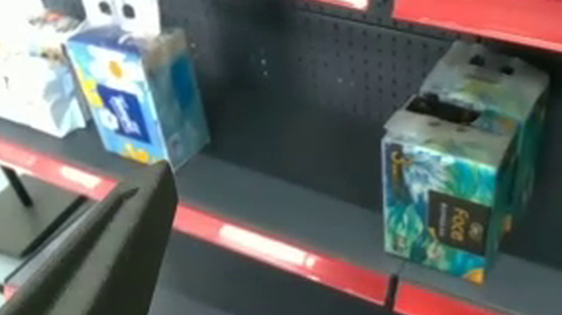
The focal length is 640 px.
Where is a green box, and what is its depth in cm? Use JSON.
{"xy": [460, 170], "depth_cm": 67.6}
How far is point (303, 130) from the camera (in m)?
1.00
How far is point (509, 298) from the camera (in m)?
0.77
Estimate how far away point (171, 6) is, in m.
1.04
